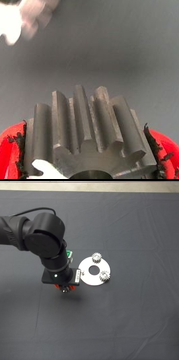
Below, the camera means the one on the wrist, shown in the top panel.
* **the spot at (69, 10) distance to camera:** 15.5 cm
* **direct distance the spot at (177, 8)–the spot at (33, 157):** 13.4 cm
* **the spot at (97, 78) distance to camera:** 18.4 cm
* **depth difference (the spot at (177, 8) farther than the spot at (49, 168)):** 8.7 cm
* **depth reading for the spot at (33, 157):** 7.5 cm
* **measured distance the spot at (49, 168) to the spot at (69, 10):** 10.6 cm
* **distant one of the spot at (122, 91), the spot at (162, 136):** the spot at (122, 91)
